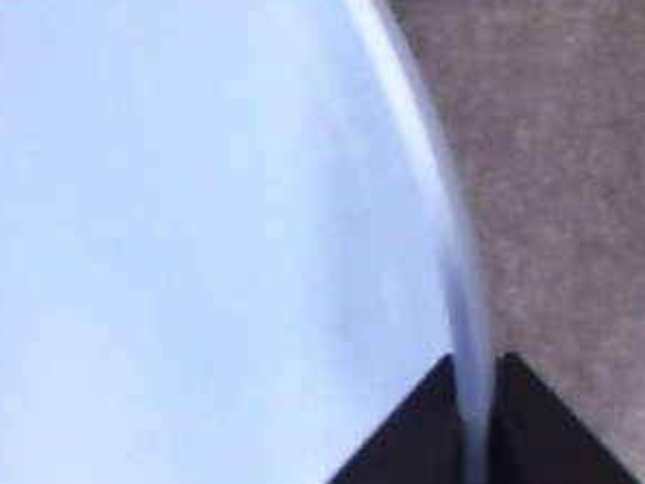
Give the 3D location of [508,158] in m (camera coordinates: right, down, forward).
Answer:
(0.039, -0.018, 0.207)

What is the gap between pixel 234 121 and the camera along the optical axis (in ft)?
0.495

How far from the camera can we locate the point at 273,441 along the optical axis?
16.3cm

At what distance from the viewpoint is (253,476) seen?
6.60 inches

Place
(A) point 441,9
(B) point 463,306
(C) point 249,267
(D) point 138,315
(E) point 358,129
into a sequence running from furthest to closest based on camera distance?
1. (A) point 441,9
2. (D) point 138,315
3. (C) point 249,267
4. (E) point 358,129
5. (B) point 463,306

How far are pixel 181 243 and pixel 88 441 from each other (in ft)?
0.165

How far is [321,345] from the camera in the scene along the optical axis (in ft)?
0.495

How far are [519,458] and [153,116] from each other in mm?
91

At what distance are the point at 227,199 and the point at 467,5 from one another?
8.4 cm

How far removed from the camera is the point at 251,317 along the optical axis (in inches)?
6.35

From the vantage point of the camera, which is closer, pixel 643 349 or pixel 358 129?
pixel 358 129

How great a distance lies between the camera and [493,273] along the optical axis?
209 millimetres

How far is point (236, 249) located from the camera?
0.523 feet

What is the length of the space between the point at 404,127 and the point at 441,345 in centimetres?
3.8

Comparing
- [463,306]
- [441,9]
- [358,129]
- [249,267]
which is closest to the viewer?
[463,306]

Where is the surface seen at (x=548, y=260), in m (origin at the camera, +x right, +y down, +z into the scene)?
(0.047, 0.004, 0.204)

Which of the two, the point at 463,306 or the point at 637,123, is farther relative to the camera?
the point at 637,123

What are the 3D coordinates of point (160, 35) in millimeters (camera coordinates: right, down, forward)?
(-25, -32, 156)

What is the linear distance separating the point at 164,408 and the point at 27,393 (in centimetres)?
3.7

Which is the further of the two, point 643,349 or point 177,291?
point 643,349

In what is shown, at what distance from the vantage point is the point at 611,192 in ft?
0.650

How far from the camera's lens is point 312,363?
0.154 m

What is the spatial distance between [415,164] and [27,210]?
113 millimetres
